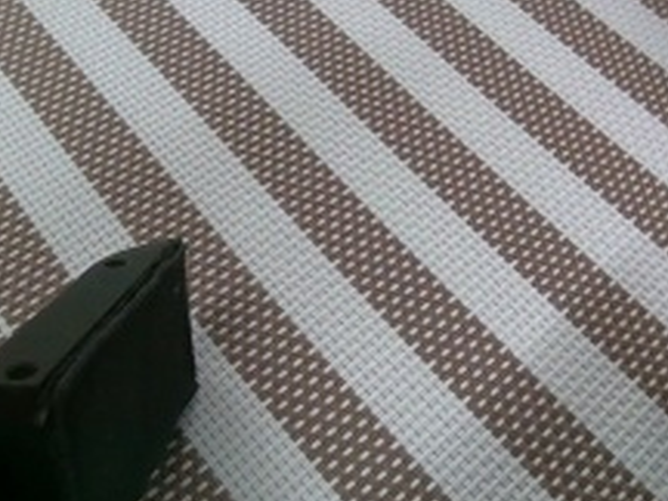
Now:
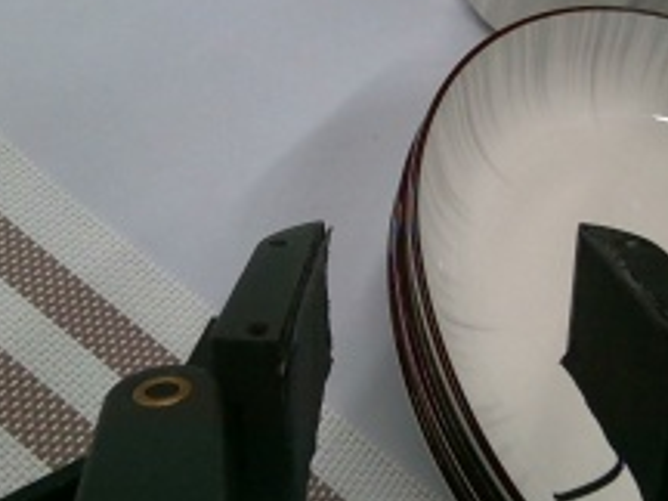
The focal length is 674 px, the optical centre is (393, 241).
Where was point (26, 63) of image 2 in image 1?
out of view
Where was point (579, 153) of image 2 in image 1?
out of view
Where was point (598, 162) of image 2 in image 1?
out of view
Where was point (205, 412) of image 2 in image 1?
on the gripper
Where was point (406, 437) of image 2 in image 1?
out of view
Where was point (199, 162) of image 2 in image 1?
out of view
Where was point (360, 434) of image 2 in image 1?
out of view
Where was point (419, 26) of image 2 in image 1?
out of view
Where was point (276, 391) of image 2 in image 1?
on the gripper
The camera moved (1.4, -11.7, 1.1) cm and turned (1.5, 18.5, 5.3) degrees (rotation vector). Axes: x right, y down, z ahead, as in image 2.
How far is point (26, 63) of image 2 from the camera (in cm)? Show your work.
Same point in image 1: out of view, so can't triangulate
Estimated depth ≈ 18.5 cm
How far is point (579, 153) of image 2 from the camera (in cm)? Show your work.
Same point in image 1: out of view, so can't triangulate
Estimated depth ≈ 20.7 cm
